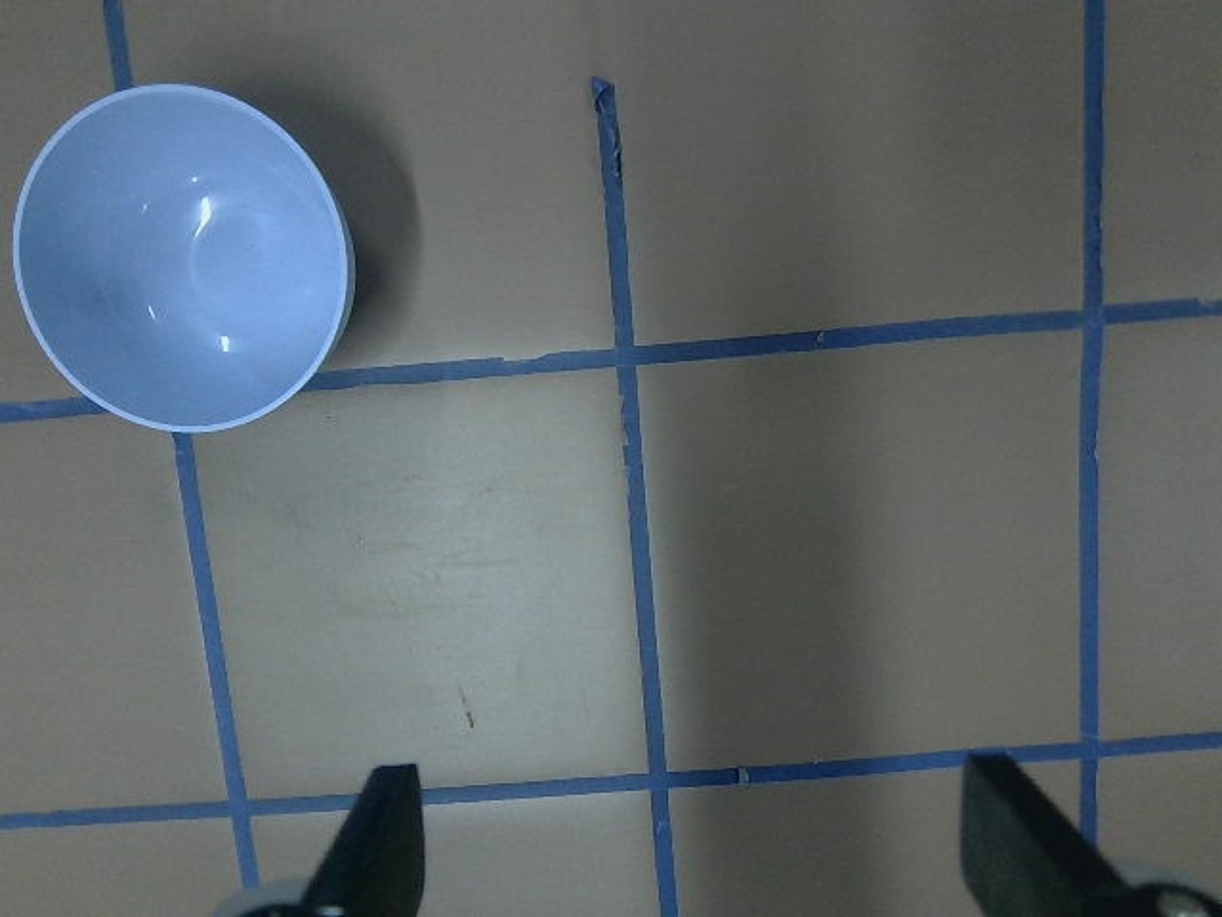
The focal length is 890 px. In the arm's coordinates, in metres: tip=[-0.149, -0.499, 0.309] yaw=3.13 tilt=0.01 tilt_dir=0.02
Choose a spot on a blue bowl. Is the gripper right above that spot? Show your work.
Blue bowl: pixel (184, 247)
Where the gripper would land: (652, 501)
Error right in the image ≈ -0.236 m
Error up in the image ≈ 0.137 m
Image right, in the arm's axes = (cos(yaw), sin(yaw)) = (cos(3.13), sin(3.13)) = (-1.000, 0.012)
Image up, in the arm's axes = (-sin(yaw), cos(yaw)) = (-0.012, -1.000)
Move = error right × image right + error up × image up = -0.236 × (-1.000, 0.012) + 0.137 × (-0.012, -1.000) = (0.234, -0.140) m
New position = tip + move = (-0.149, -0.499) + (0.234, -0.140) = (0.085, -0.639) m
Length of the move = √(0.234² + (-0.140)²) = 0.273 m
Lined up (within 0.02 m)? 0.273 ≥ 0.02, so no
